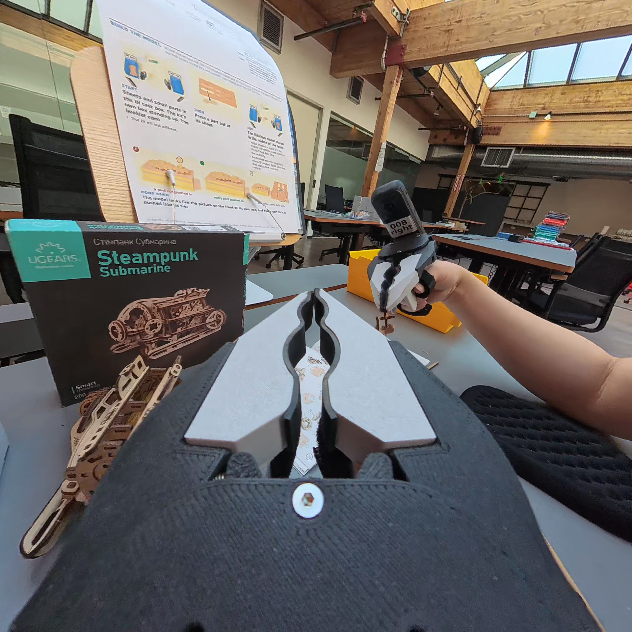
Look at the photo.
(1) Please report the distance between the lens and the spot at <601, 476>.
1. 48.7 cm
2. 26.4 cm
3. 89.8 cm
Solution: 2. 26.4 cm
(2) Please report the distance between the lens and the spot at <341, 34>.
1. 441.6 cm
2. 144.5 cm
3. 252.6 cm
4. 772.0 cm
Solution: 1. 441.6 cm
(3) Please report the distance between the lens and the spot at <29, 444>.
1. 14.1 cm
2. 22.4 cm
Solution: 2. 22.4 cm
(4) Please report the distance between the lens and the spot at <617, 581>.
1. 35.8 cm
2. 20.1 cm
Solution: 2. 20.1 cm
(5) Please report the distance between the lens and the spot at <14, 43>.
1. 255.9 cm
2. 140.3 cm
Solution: 1. 255.9 cm
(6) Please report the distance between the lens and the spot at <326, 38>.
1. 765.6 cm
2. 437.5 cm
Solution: 2. 437.5 cm
